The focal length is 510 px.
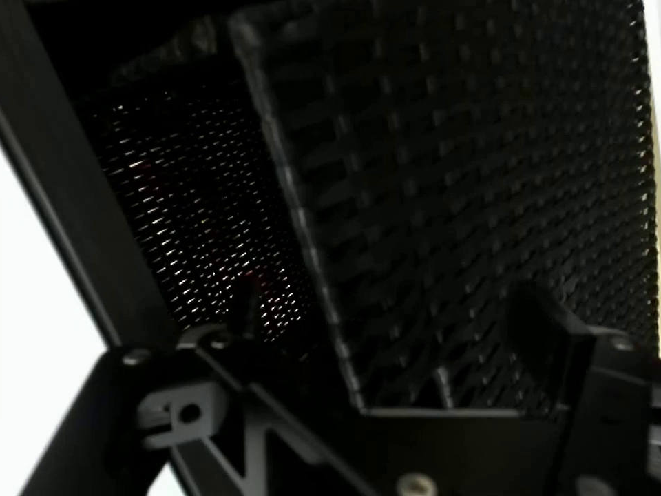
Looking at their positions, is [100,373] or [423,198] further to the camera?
[423,198]

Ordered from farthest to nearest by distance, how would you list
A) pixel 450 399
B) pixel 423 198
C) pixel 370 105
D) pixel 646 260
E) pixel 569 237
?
pixel 646 260 → pixel 569 237 → pixel 450 399 → pixel 423 198 → pixel 370 105

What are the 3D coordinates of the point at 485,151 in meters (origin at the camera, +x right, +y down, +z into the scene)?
(0.056, -0.035, 0.189)

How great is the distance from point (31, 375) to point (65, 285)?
22 mm

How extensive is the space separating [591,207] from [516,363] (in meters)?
0.109

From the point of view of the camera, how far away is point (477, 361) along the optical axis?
19.4 centimetres

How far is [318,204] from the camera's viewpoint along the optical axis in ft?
0.401

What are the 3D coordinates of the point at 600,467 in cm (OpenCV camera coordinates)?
(3.9, 3.2, 7.6)

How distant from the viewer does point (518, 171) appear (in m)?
0.211

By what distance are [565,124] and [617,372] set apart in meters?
0.172

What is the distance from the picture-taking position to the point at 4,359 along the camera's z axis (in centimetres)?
11.0

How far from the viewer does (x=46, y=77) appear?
11.1cm

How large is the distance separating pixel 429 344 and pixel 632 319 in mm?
254

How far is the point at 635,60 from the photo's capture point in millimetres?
322

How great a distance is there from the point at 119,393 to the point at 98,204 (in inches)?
1.91

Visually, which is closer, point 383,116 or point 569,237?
point 383,116

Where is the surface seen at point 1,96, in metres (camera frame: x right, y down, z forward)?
(-0.072, -0.033, 0.105)

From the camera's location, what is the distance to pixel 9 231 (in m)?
0.110

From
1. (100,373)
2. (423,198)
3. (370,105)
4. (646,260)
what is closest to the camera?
(100,373)

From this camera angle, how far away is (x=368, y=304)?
140 mm

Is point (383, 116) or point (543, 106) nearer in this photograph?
point (383, 116)

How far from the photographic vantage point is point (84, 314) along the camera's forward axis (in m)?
0.122

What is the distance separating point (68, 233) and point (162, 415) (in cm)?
4.9
